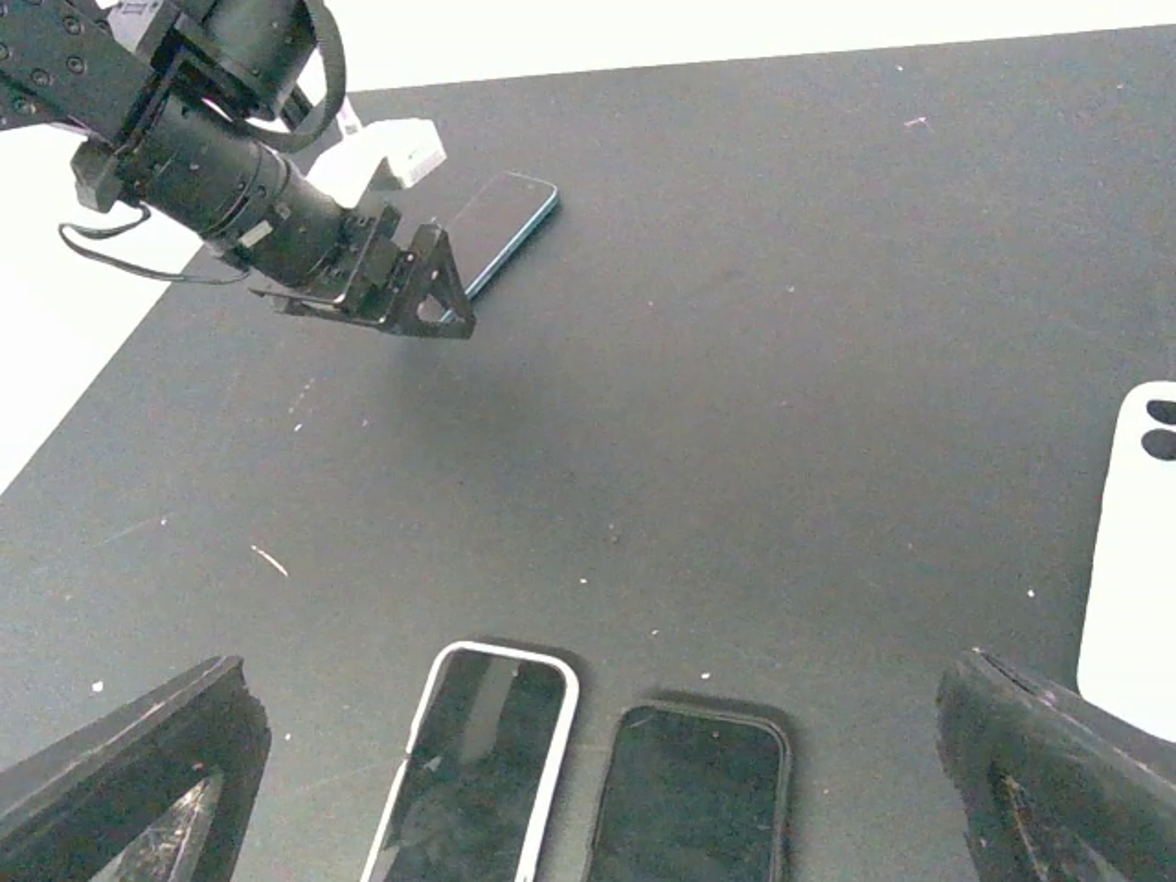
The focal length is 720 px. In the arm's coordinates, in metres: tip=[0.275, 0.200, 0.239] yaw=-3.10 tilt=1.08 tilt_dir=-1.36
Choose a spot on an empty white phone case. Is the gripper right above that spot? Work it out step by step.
Empty white phone case: at (1130, 561)
Spot straight below the gripper: (782, 852)
Gap right in the picture ≈ 0.150 m
Gap up in the picture ≈ 0.095 m
Picture right, in the arm's axes = (cos(yaw), sin(yaw)) = (cos(-3.10), sin(-3.10)) = (-0.999, -0.042)
Picture up, in the arm's axes = (-sin(yaw), cos(yaw)) = (0.042, -0.999)
Move = gap right * picture right + gap up * picture up = 0.150 * (-0.999, -0.042) + 0.095 * (0.042, -0.999) = (-0.146, -0.101) m
Target = tip + move = (0.275, 0.200) + (-0.146, -0.101) = (0.129, 0.099) m
Distance to move = sqrt((-0.146)^2 + (-0.101)^2) = 0.178 m
Lined up (within 0.02 m)? 0.178 >= 0.02, so no
